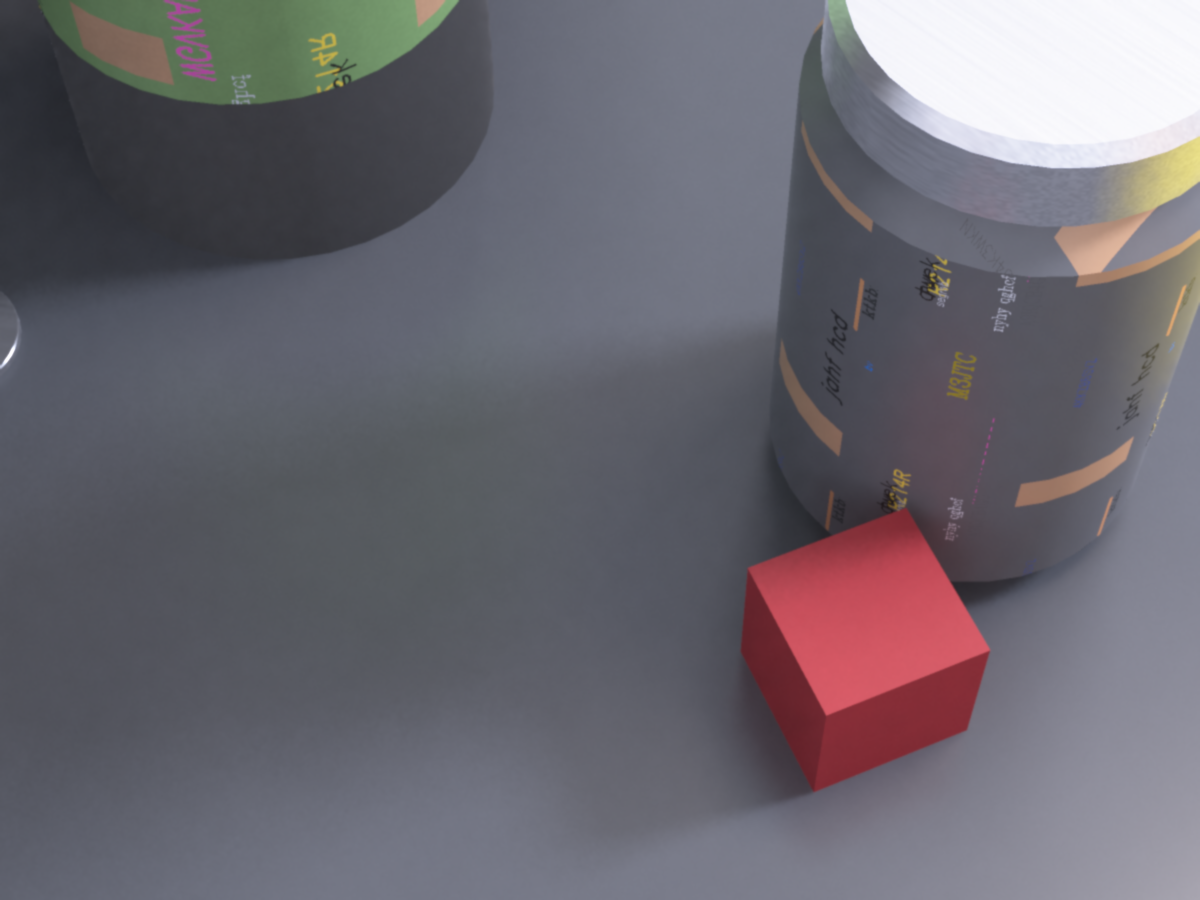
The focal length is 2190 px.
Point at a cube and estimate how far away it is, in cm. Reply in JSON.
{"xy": [861, 648], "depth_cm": 30.9}
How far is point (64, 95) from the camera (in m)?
0.40
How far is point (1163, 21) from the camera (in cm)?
26.9
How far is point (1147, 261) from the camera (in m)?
0.28
